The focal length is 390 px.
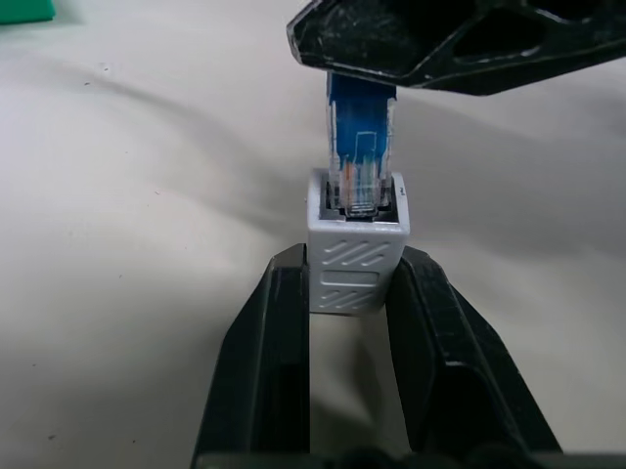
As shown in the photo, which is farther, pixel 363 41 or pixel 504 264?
pixel 504 264

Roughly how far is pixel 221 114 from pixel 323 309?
10.3 cm

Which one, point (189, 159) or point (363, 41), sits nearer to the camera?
point (363, 41)

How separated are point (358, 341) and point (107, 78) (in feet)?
0.54

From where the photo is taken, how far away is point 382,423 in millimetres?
86

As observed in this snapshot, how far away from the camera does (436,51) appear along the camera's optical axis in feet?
0.20

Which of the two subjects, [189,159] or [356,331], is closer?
[356,331]

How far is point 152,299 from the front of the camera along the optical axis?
0.335 feet

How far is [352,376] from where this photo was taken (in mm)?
92

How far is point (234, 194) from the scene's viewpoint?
130 millimetres

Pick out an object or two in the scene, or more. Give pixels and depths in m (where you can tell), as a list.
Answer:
- tiny white boxy plastic coupler (356, 257): 0.083 m
- small clear plug (360, 160)

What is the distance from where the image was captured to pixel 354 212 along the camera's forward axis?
81mm

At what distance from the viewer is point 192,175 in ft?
0.45

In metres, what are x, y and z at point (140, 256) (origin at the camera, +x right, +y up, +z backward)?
(-0.050, -0.006, -0.111)

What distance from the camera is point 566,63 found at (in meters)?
0.06

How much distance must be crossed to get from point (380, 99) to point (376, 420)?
6.9 centimetres

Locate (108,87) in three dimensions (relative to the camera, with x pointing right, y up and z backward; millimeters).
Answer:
(-92, 67, -171)

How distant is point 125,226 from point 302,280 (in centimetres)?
6.9
